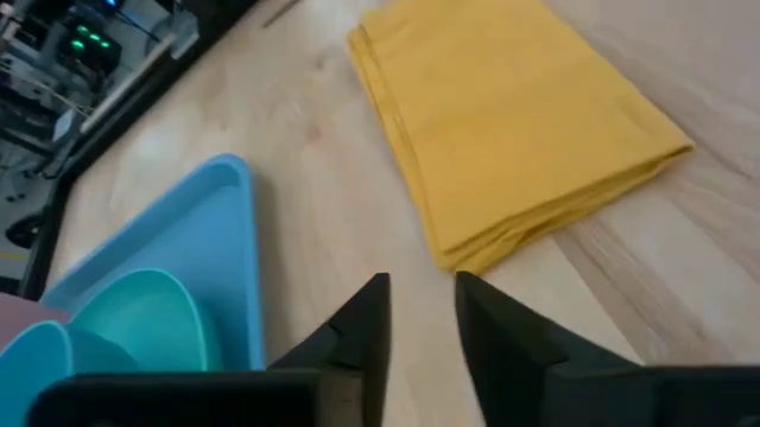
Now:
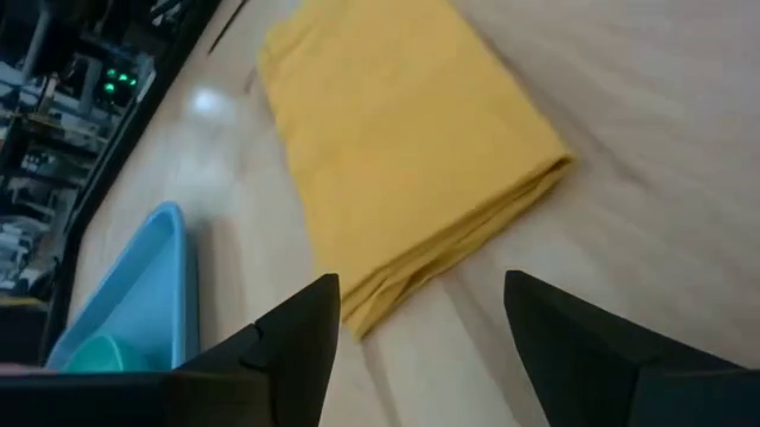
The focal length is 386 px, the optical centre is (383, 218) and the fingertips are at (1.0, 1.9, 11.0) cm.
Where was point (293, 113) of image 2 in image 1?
[392, 87]
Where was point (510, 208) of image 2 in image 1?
[626, 183]
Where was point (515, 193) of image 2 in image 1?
[636, 171]
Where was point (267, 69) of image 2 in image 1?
[360, 48]
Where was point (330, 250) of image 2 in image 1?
[438, 206]
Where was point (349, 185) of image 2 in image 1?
[461, 153]
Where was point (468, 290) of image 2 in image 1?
[581, 245]
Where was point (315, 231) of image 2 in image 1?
[421, 188]
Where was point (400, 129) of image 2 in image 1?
[517, 114]
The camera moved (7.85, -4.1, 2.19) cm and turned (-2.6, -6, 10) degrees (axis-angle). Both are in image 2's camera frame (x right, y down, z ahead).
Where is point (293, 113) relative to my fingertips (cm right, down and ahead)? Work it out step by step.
In image 1: (392, 87)
Lens distortion: small
Without the rotation = (392, 87) rotated by (2.6, 6, -10) degrees = (408, 63)
Disparity in x = 408 - 293 = 115 px
Pixels from centre = 408 - 383 = 25 px
Depth = (focal length · move right - pixels from centre · move ahead) / disparity = (386 · 7.85 - 25 · 2.19) / 115 = (3030.1 - 54.75) / 115 = 2975.35 / 115 = 25.9 cm
Right of the camera = (x - centre x) · depth / focal length = (293 - 383) · 25.9 / 386 = -6.0 cm
Down from the camera = (y - centre y) · depth / focal length = (113 - 218) · 25.9 / 386 = -7.0 cm
Offset = (right, down, depth) - fingertips = (-6.0, -7.0, 25.9) - (1.0, 1.9, 11.0) = (-7.0, -8.9, 14.9) cm
Is that point where the fingertips would close? no
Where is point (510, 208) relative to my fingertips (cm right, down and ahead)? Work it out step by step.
In image 1: (626, 183)
Lens distortion: small
Without the rotation = (626, 183) rotated by (2.6, 6, -10) degrees = (676, 113)
Disparity in x = 676 - 510 = 166 px
Pixels from centre = 676 - 383 = 293 px
Depth = (focal length · move right - pixels from centre · move ahead) / disparity = (386 · 7.85 - 293 · 2.19) / 166 = (3030.1 - 641.67) / 166 = 2388.43 / 166 = 14.4 cm
Right of the camera = (x - centre x) · depth / focal length = (510 - 383) · 14.4 / 386 = 4.7 cm
Down from the camera = (y - centre y) · depth / focal length = (208 - 218) · 14.4 / 386 = -0.4 cm
Offset = (right, down, depth) - fingertips = (4.7, -0.4, 14.4) - (1.0, 1.9, 11.0) = (3.7, -2.3, 3.4) cm
Is that point where the fingertips would close? no
